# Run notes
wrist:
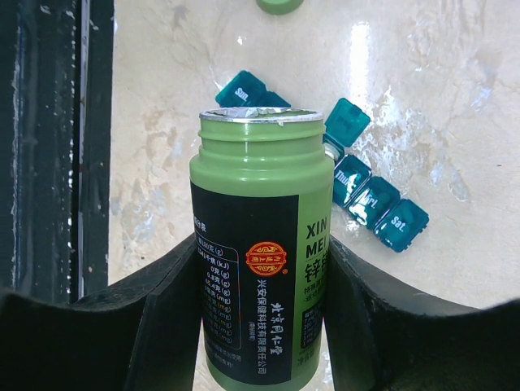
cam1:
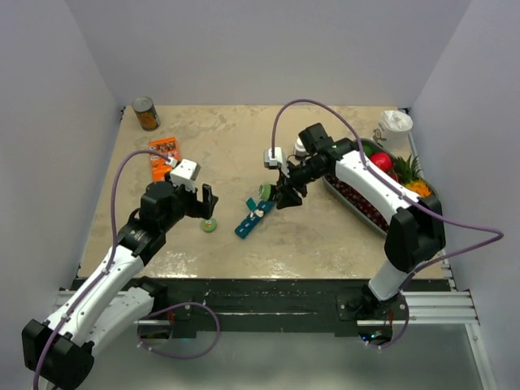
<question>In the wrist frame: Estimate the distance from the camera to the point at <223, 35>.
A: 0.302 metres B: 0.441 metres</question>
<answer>A</answer>
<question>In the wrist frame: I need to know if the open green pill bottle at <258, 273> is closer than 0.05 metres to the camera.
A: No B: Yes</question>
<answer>A</answer>
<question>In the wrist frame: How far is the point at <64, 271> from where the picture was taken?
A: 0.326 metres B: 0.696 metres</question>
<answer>A</answer>
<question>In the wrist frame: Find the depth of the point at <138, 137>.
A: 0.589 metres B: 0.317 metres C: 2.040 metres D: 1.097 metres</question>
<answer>B</answer>
